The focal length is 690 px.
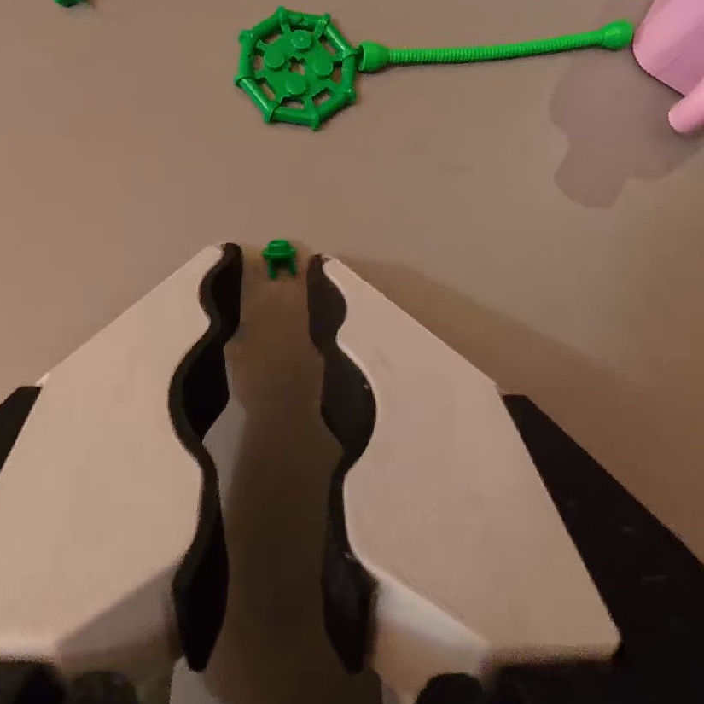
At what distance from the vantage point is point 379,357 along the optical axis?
0.103 metres

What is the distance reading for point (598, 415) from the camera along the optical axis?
0.166 m

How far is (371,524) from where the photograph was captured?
77 millimetres

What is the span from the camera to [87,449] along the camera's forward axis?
8.3 centimetres

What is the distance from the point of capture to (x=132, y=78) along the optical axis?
151mm

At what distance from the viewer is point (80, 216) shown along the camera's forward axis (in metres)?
0.145
